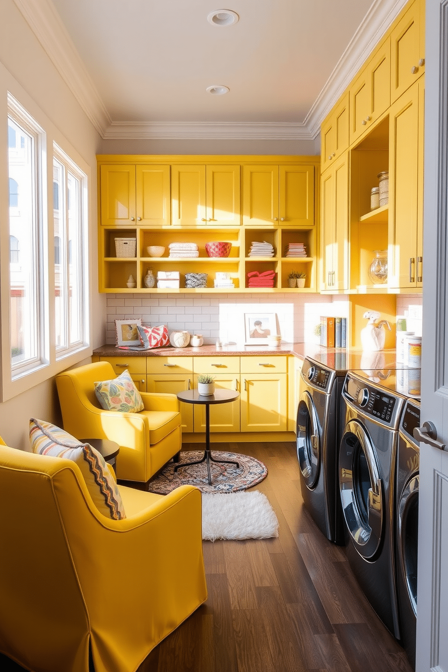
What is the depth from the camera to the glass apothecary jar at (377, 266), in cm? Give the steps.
Edges: (378, 250), (377, 283)
Physical span across the line of sight: about 22.6 cm
Span in pixels = sqrt((378 - 377)^2 + (283 - 250)^2) = 33 px
Focal length: about 500 px
Depth = focal length * physical span / span in pixels = 500 * 22.6 / 33 = 342.4 cm
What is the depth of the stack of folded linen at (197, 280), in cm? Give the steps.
Edges: (185, 280), (207, 280)
Physical span across the line of sight: about 21.7 cm
Span in pixels = 207 - 185 = 22 px
Depth = focal length * physical span / span in pixels = 500 * 21.7 / 22 = 493.2 cm
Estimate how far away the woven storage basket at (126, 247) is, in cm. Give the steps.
Edges: (115, 247), (136, 247)
Physical span across the line of sight: about 20.3 cm
Span in pixels = 136 - 115 = 21 px
Depth = focal length * physical span / span in pixels = 500 * 20.3 / 21 = 483.3 cm
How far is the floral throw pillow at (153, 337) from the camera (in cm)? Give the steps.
Edges: (139, 336), (168, 336)
Physical span across the line of sight: about 28.6 cm
Span in pixels = 168 - 139 = 29 px
Depth = focal length * physical span / span in pixels = 500 * 28.6 / 29 = 493.1 cm
